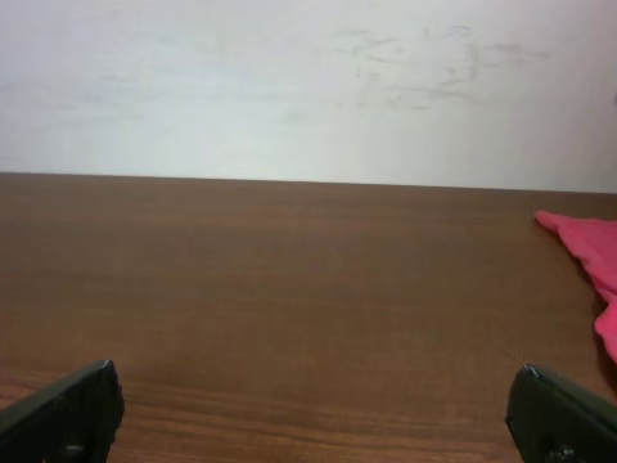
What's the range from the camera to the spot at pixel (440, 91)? approximately 55.4 cm
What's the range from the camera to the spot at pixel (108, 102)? approximately 60.5 cm
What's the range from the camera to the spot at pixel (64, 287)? approximately 41.3 cm
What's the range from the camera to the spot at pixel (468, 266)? approximately 43.8 cm
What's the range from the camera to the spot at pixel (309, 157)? approximately 61.7 cm
